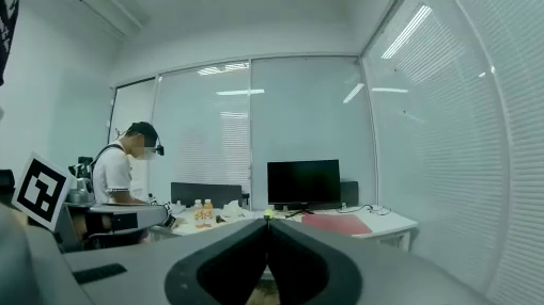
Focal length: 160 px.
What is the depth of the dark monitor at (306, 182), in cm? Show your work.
Actual size ≈ 61.2 cm
Edge pixels: (268, 184), (339, 181)
Size in pixels = √((339 − 268)² + (184 − 181)²) = 71 px
Depth = focal length × actual size ÷ size in pixels = 160 × 61.2 ÷ 71 = 137.9 cm
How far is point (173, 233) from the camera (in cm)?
98.6
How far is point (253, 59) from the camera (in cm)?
176.9
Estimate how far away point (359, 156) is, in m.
1.479
